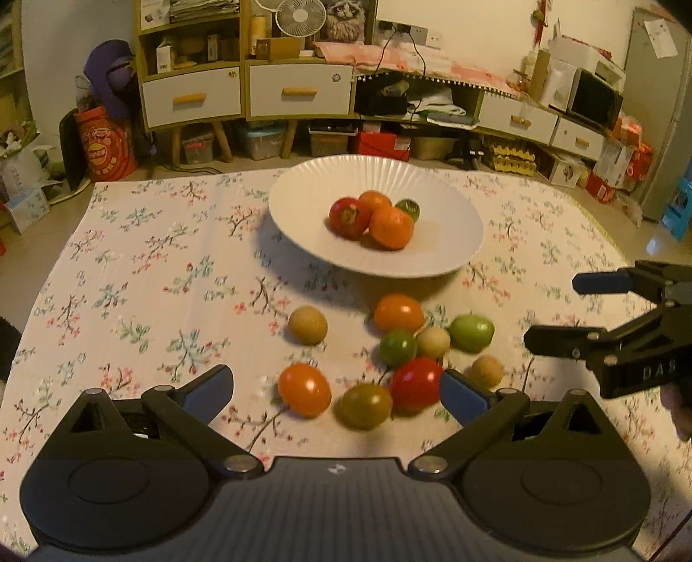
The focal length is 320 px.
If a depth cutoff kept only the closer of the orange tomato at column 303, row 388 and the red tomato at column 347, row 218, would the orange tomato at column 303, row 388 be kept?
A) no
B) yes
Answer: B
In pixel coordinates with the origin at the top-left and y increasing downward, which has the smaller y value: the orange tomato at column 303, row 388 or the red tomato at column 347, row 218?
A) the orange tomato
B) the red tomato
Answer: B
